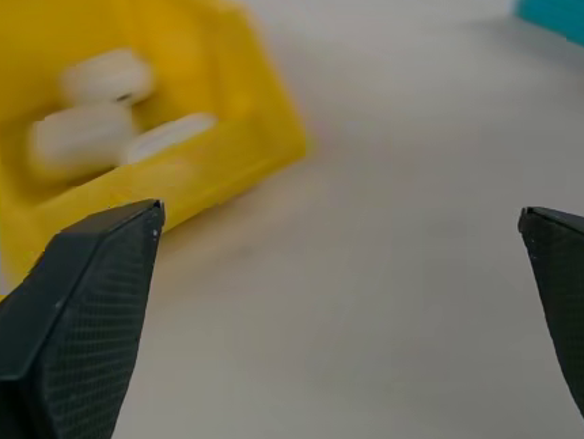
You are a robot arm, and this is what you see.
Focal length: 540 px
what is distance of the bin at (198, 38) to the camera
(Unit: centimetres) Round it. Digits only.
Answer: 24
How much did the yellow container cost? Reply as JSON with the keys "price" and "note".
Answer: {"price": null, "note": "The photo doesn't show what the yellow container cost."}
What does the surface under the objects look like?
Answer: It is a plain, pale grey or off-white surface.
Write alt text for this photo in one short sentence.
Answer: A blurry yellow container holding white objects sits on a pale surface, seen between two dark gripper fingers.
What distance is pixel (147, 249) from the camera at (centimetres)? Round it. Digits only.
Answer: 9
Estimate the distance that separates pixel (93, 110) and pixel (246, 69). (Unit: centimetres) Round it. Digits only.
Answer: 9
Estimate, in the real 3D scene, the distance from pixel (167, 185) to the bin at (198, 38). (Unit: centimetres) Round it. Digits only.
Answer: 8
